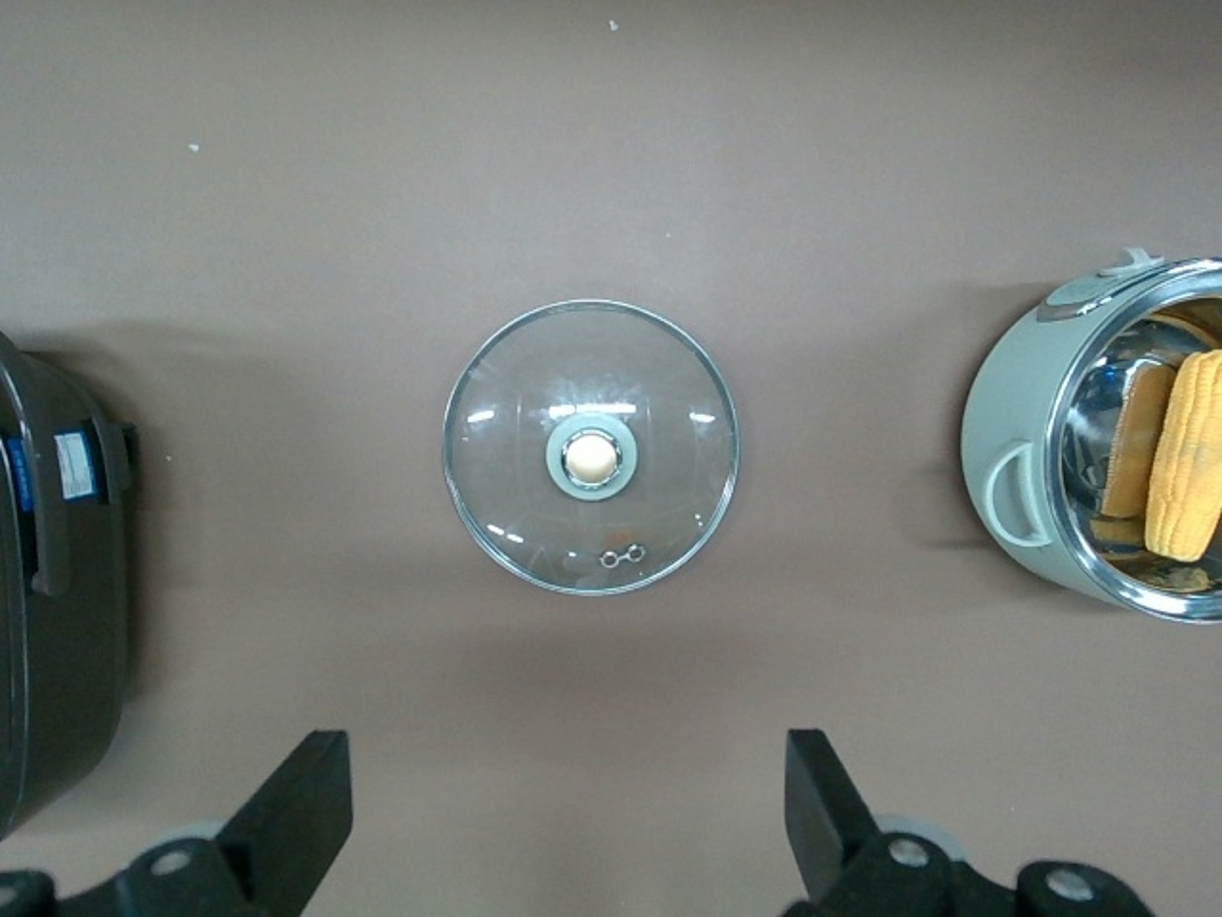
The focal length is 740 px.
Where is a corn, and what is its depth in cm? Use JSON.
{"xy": [1186, 478], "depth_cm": 50.0}
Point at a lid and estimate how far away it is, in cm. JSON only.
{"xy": [592, 425], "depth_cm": 56.3}
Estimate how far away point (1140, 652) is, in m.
0.633
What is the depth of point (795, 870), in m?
0.645
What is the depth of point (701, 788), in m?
0.636
